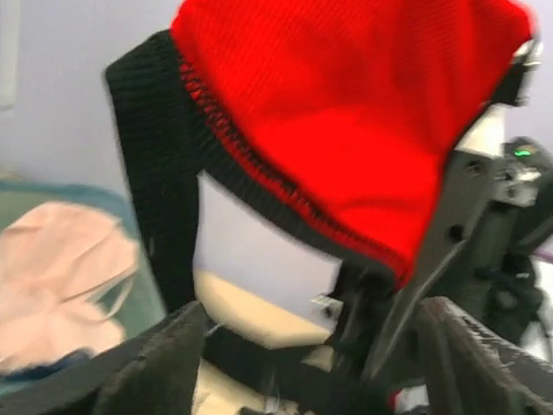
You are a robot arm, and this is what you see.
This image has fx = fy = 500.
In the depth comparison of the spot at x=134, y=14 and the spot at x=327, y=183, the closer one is the spot at x=327, y=183.
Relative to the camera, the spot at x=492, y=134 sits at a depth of 216mm.
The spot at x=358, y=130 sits 176mm from the camera.
